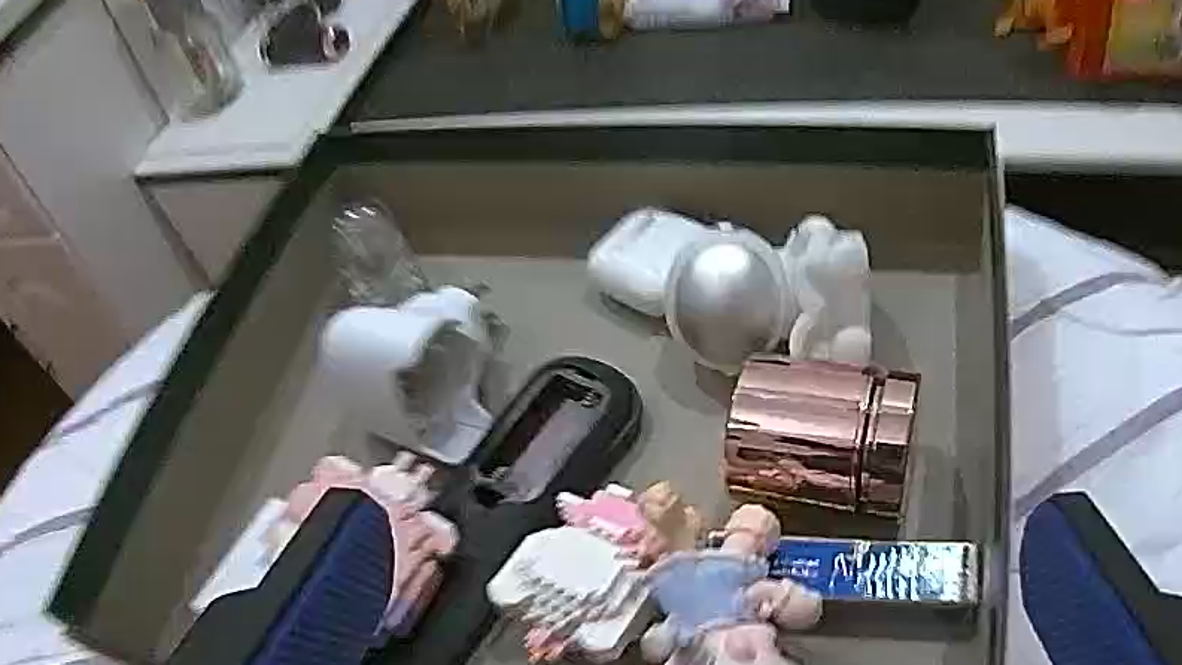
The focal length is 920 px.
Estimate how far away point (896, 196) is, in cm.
33.2
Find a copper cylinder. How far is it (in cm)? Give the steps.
Position in the image: (813, 434)
Edges: (727, 420), (912, 446)
Size in pixels = sqrt((912 - 727)**2 + (446 - 420)**2) = 187 px
Actual size ~ 5.2 cm
Depth = focal length * actual size / size in pixels = 920 * 5.2 / 187 = 25.6 cm
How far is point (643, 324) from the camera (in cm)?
34.2
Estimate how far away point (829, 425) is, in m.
0.250
